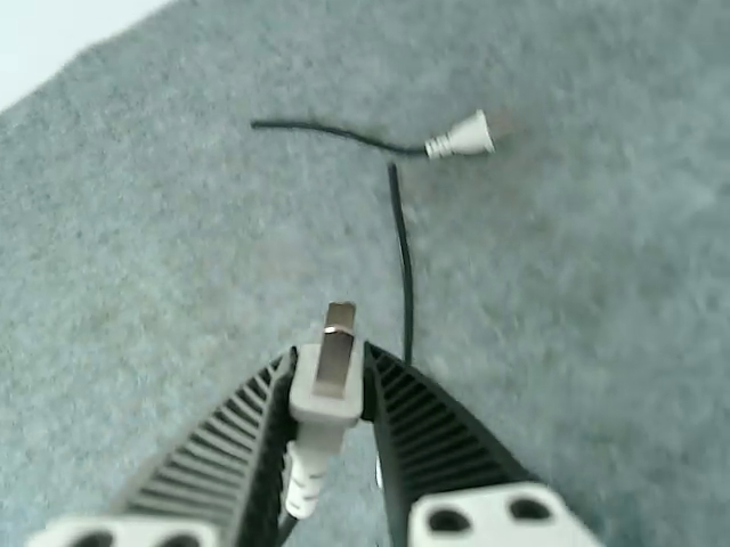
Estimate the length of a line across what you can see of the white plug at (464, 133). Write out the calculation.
Physical size ≈ 3.2 cm
Edges: (436, 137), (489, 131)
Size in the image = √((489 − 436)² + (137 − 131)²) = 53 px
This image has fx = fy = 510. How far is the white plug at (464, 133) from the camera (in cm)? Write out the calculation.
Depth = focal length × physical size ÷ size in the image = 510 × 3.2 ÷ 53 = 30.8 cm
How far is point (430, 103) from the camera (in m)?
0.321
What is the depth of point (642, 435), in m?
0.274
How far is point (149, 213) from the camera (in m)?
0.360
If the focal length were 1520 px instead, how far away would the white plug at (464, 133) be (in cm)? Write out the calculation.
Depth = focal length × physical size ÷ size in the image = 1520 × 3.2 ÷ 53 = 91.8 cm
